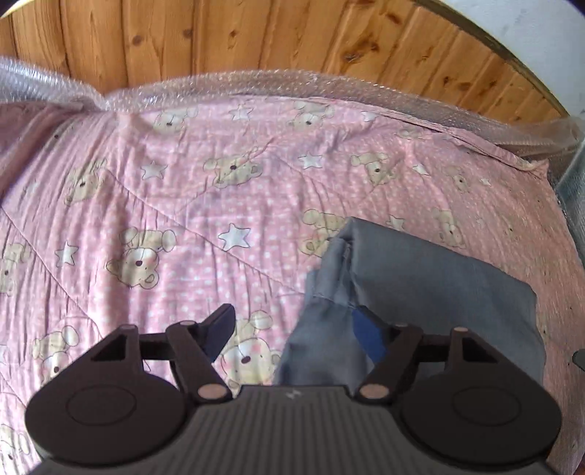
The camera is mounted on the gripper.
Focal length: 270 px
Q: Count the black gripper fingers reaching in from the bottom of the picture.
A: Two gripper fingers.
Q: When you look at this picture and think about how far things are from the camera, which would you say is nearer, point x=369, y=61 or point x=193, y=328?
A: point x=193, y=328
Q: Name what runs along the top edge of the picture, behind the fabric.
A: It is a brown wooden panel made of vertical boards.
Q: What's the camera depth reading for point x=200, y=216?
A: 24.2 cm
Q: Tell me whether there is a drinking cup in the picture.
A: No, there is no drinking cup in view.
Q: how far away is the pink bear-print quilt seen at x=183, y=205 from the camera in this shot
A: 24.1 cm
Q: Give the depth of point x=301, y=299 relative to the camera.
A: 23.0 cm
